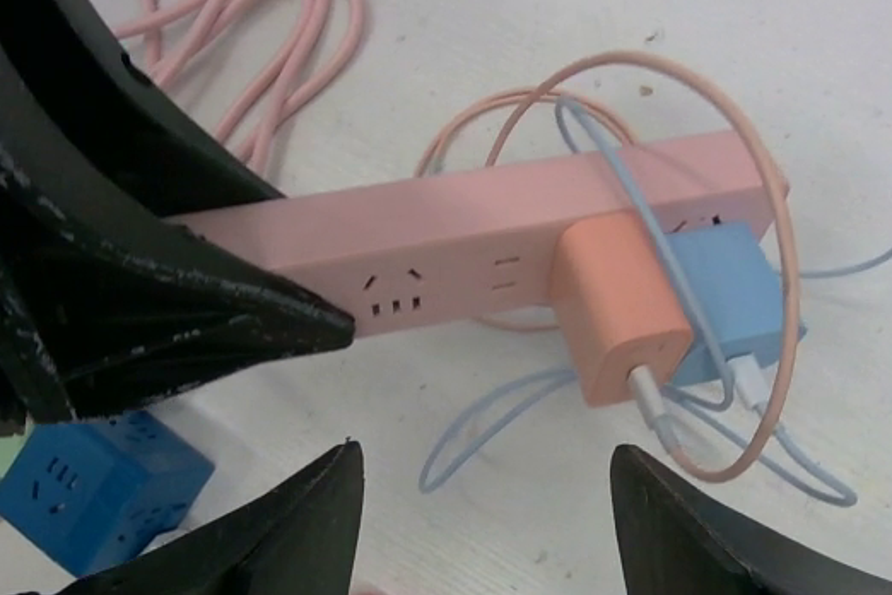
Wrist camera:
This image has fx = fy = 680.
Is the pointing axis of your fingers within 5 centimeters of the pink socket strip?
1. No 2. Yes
2.
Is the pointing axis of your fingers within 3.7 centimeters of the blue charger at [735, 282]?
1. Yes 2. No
2.
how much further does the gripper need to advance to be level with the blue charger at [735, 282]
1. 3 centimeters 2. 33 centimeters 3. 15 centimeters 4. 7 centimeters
4.
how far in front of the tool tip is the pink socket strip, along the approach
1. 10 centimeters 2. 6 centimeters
2.
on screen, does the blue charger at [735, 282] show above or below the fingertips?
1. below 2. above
2.
